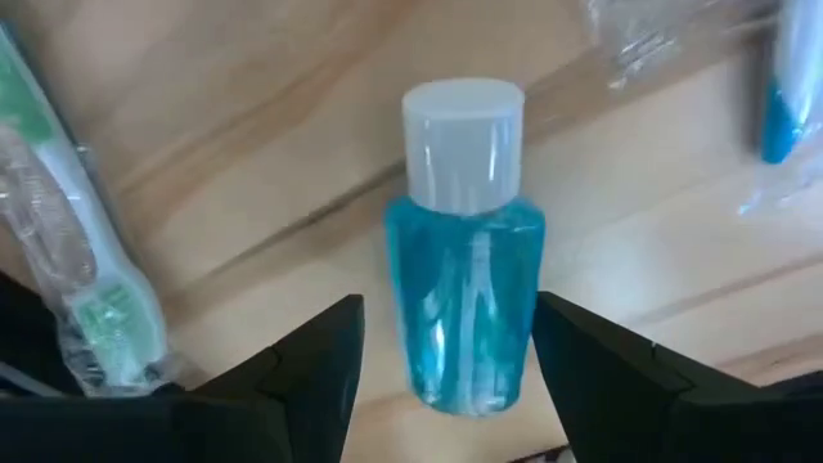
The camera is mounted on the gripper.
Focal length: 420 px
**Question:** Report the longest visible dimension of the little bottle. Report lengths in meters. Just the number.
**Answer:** 0.080

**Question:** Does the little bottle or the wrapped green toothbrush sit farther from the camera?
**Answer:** wrapped green toothbrush

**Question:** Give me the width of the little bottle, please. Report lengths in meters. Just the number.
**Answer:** 0.035

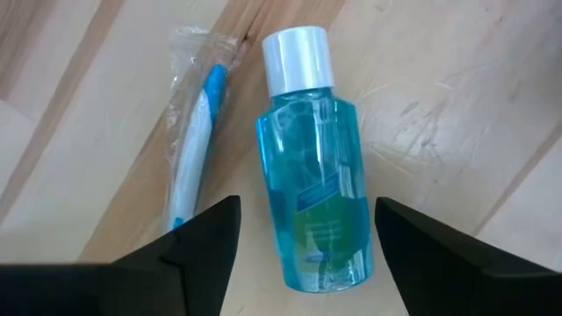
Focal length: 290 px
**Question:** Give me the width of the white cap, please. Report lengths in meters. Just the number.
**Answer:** 0.021

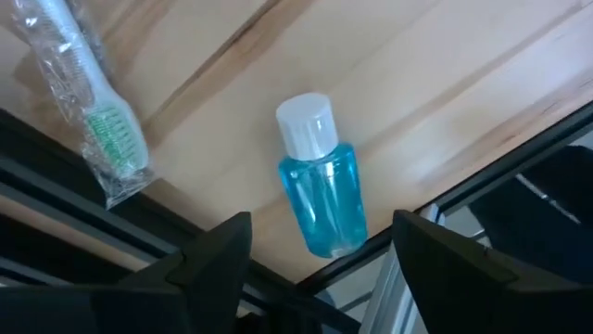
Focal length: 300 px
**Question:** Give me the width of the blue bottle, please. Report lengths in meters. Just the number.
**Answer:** 0.035

